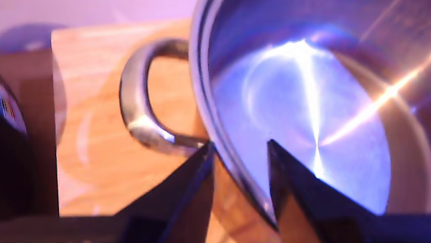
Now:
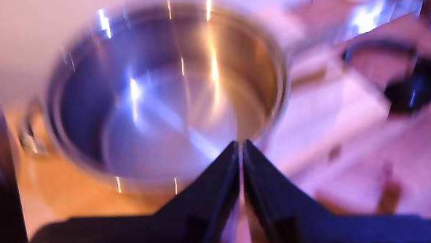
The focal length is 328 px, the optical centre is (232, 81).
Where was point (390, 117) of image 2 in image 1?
out of view
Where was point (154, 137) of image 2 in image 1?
[269, 129]
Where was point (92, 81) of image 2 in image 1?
[228, 22]
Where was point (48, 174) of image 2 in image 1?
[110, 140]
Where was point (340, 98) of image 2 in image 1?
out of view
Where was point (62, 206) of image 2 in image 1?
[126, 198]
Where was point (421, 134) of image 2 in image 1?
out of view
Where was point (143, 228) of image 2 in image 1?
on the gripper
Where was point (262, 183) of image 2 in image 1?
on the gripper
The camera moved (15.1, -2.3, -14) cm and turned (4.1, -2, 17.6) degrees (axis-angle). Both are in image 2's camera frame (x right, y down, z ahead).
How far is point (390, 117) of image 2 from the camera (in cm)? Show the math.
In image 1: out of view, so can't triangulate
Depth by eye ≈ 58.3 cm
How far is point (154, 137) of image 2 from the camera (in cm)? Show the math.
In image 1: (269, 129)
Lens distortion: small
Corrected for the turn = (269, 129) rotated by (-4.1, 2, -17.6) degrees = (298, 138)
Parallax in x = 298 − 154 = 144 px
Pixels from centre = 298 − 232 = 66 px
Depth = (focal length × move right − pixels from centre × move ahead) ÷ parallax = (328 × 15.1 − 66 × (-14)) ÷ 144 = (4952.8 − (-924)) ÷ 144 = 5876.8 ÷ 144 = 40.8 cm
